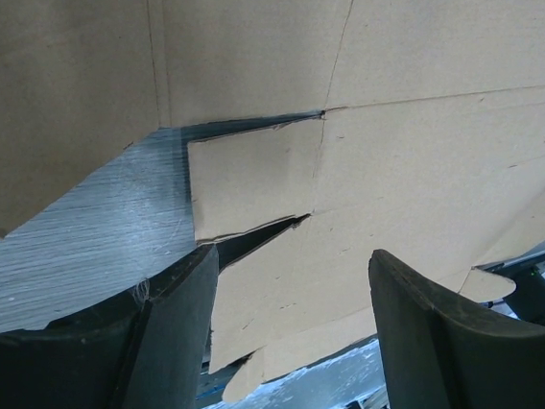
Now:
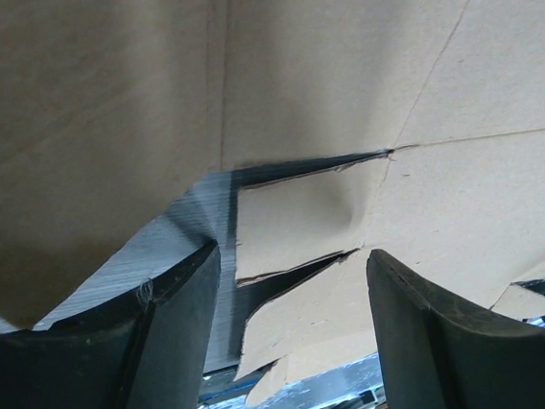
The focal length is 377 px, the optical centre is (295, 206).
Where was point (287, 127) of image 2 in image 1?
[224, 83]
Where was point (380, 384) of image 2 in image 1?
[368, 393]
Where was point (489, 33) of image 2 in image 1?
[385, 0]
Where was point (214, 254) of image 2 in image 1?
on the gripper
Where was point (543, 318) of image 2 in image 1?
[505, 299]
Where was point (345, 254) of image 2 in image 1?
[298, 220]
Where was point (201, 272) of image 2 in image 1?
on the gripper
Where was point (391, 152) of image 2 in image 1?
[323, 113]
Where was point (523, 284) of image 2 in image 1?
[484, 268]
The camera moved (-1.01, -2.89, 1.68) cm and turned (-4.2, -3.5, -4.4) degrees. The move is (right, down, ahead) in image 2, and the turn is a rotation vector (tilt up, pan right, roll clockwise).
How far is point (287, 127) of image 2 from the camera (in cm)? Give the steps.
In image 1: (224, 83)
Lens distortion: small
Without the rotation = (224, 83) rotated by (4.2, 3.5, 4.4) degrees = (257, 49)
Shift in y = 49 - 127 = -78 px
Pixels from centre = 49 - 206 = -157 px
Depth = (focal length * move down - pixels from centre * move ahead) / shift = (377 * (-2.89) - (-157) * 1.68) / (-78) = (-1089.53 - (-263.76)) / (-78) = -825.77 / (-78) = 10.6 cm
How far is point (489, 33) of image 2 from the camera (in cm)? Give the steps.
In image 1: (385, 0)
Lens distortion: small
Without the rotation = (385, 0) rotated by (4.2, 3.5, 4.4) degrees = (432, -33)
Shift in y = -33 - 33 = -66 px
Pixels from centre = -33 - 206 = -239 px
Depth = (focal length * move down - pixels from centre * move ahead) / shift = (377 * (-2.89) - (-239) * 1.68) / (-66) = (-1089.53 - (-401.52)) / (-66) = -688.01 / (-66) = 10.4 cm
